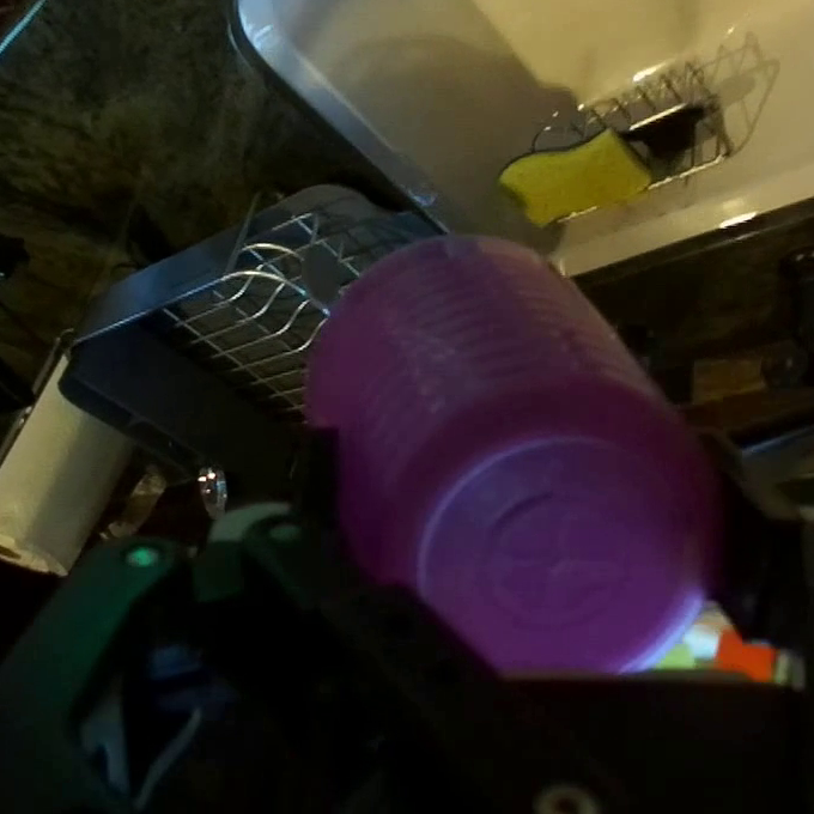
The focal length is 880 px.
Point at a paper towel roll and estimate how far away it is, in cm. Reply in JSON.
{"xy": [60, 467], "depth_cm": 110.4}
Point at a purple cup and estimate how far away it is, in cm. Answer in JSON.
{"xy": [528, 491], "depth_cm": 13.5}
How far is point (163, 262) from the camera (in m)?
0.867
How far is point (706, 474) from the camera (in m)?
0.144
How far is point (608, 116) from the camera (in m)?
0.802
